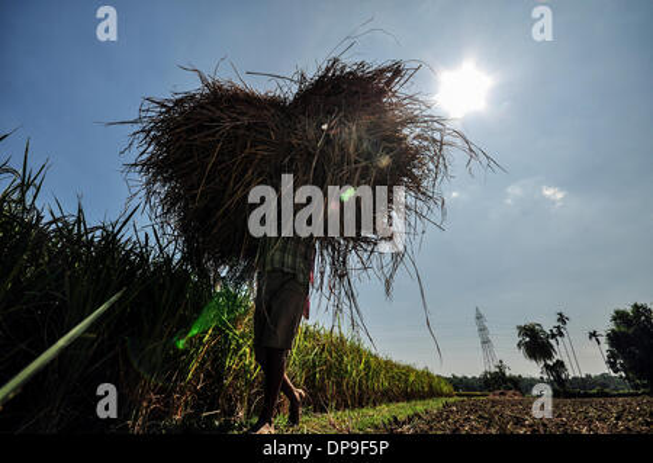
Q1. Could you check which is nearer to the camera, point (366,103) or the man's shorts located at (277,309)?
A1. The man's shorts located at (277,309)

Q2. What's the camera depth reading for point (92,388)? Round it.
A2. 6 ft

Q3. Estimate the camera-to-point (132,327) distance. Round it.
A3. 7 ft

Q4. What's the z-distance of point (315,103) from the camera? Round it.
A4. 7 ft

